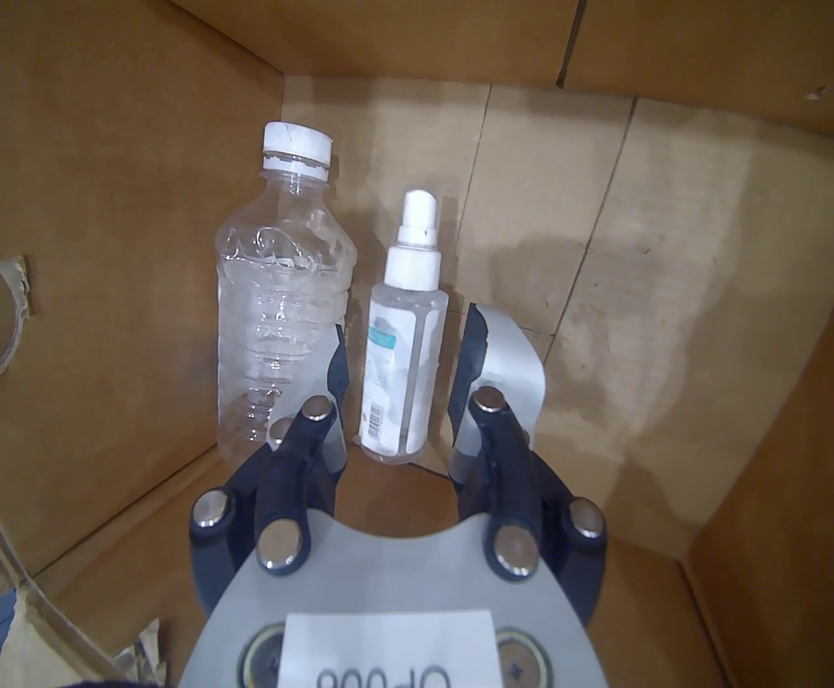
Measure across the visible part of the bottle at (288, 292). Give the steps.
Physical size ≈ 6.0 cm
Opposite edges: (218, 294), (346, 292)
Size in the image = √((346 − 218)² + (294 − 292)²) = 128 px
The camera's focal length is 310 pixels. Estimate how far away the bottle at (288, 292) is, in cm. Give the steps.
Distance from the camera = focal length × physical size / size in the image = 310 × 6.0 / 128 = 14.5 cm
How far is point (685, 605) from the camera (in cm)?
14.1
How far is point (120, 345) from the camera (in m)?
0.13
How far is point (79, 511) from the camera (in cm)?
12.2
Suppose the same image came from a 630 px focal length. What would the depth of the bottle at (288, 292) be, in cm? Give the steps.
Distance from the camera = focal length × physical size / size in the image = 630 × 6.0 / 128 = 29.5 cm
